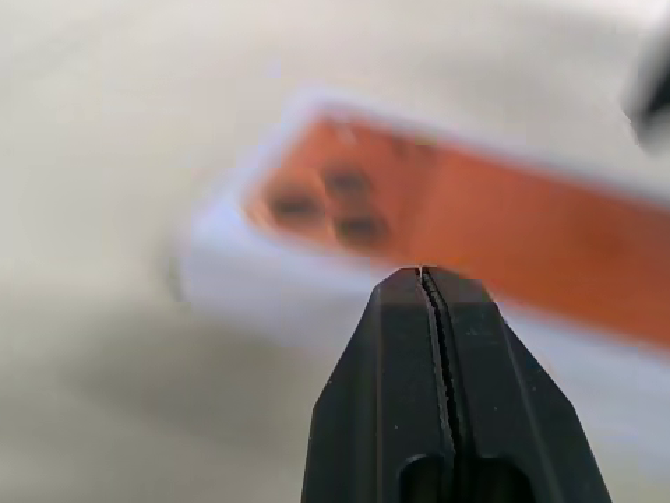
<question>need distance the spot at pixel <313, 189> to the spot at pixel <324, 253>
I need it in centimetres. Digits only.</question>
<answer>2.4</answer>
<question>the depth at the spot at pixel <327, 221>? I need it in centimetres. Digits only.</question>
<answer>14.5</answer>
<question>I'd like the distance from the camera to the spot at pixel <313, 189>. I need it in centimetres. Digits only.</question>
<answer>15.4</answer>
